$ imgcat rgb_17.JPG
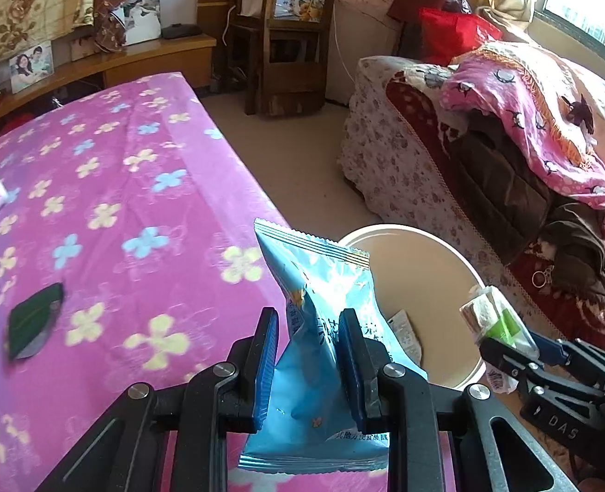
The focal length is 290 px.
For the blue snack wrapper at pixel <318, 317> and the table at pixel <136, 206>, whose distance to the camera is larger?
The table is the farther one.
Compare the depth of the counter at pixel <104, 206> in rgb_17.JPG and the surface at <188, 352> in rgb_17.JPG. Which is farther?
It would be the counter at pixel <104, 206> in rgb_17.JPG.
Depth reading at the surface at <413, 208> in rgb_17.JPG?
Looks like 767 mm.
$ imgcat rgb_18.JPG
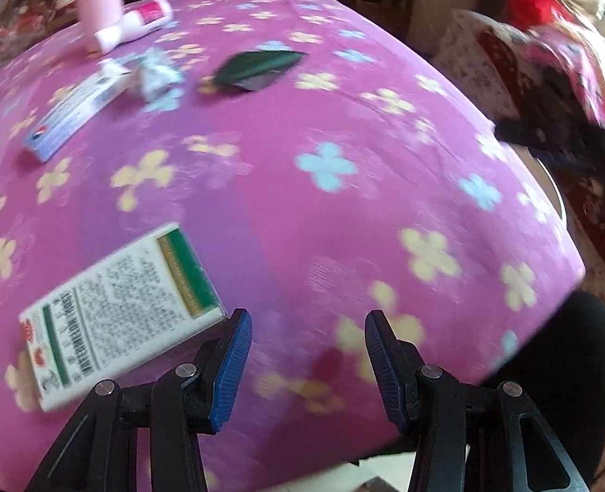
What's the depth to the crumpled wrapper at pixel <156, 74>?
Somewhere near 179 mm.
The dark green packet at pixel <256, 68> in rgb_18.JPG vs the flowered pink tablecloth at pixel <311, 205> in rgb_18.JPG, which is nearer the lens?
The nearer one is the flowered pink tablecloth.
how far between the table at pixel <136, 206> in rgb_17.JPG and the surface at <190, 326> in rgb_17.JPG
Straight line: 153 mm.
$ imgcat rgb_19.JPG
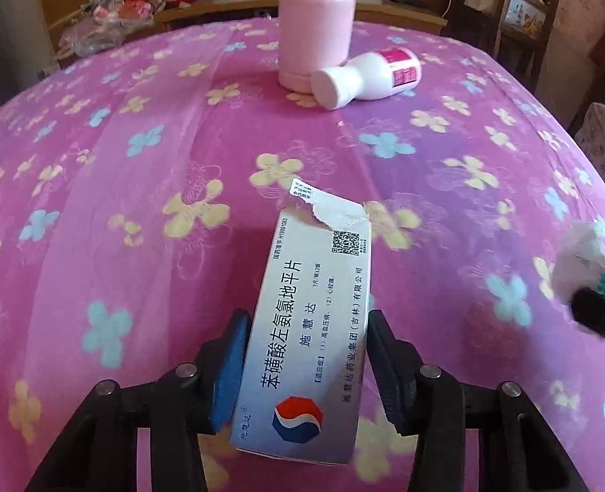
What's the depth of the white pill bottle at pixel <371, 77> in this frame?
About 216 mm.
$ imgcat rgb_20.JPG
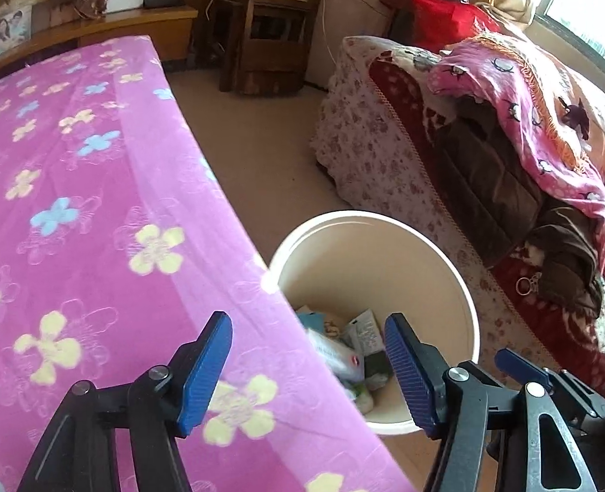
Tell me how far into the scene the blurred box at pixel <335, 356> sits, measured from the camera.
Close to 386 mm.
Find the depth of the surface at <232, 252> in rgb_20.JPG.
179 mm, roughly.
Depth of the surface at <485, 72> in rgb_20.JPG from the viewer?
Roughly 378 mm.
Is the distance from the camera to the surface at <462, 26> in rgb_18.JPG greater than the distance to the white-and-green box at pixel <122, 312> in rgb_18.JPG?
Yes.
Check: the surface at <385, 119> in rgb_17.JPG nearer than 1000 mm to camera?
Yes.
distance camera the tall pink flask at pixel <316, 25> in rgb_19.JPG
I'd say 188 mm.
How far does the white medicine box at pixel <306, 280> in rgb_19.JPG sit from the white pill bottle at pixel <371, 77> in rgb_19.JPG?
About 200 mm apart.
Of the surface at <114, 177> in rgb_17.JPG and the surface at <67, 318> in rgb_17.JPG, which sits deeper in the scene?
The surface at <114, 177> in rgb_17.JPG lies farther out.
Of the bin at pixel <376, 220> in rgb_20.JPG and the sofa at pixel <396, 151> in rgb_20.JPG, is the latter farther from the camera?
Yes.
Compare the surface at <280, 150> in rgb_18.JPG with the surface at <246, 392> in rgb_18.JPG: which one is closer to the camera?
The surface at <246, 392> in rgb_18.JPG is closer.
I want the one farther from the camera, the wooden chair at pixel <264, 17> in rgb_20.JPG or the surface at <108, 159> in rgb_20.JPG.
The wooden chair at pixel <264, 17> in rgb_20.JPG sits farther back.
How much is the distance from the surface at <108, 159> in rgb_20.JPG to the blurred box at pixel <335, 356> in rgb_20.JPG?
It's about 369 mm.
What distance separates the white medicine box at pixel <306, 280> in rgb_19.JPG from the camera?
119 mm, roughly.
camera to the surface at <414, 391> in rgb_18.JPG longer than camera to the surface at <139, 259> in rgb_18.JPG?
No.
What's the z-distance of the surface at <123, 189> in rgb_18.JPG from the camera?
Close to 156 mm.
